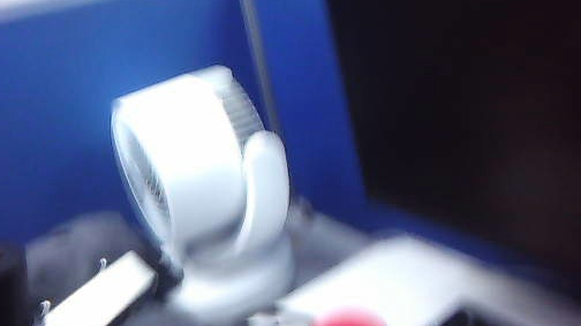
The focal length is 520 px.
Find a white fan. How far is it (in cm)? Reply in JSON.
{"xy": [205, 174], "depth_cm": 56.7}
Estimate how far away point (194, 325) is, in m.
0.536
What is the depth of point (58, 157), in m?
0.706
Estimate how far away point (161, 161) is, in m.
0.553
